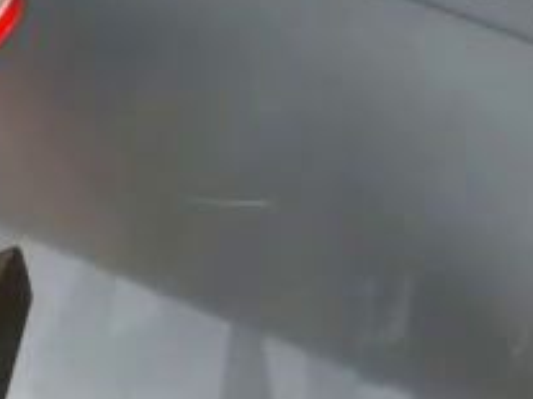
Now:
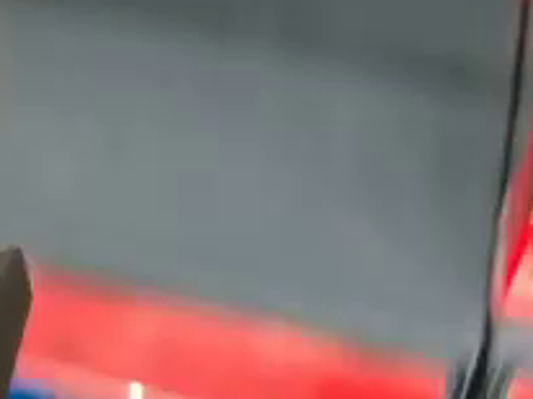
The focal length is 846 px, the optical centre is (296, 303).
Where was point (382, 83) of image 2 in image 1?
out of view
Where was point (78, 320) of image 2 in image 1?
out of view
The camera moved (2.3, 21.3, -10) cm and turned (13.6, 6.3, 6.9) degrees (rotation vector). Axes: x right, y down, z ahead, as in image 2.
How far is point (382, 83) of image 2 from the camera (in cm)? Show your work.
Match in image 1: out of view, so can't triangulate
Depth ≈ 36.3 cm
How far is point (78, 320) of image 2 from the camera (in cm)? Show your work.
Match in image 1: out of view, so can't triangulate
Depth ≈ 28.5 cm
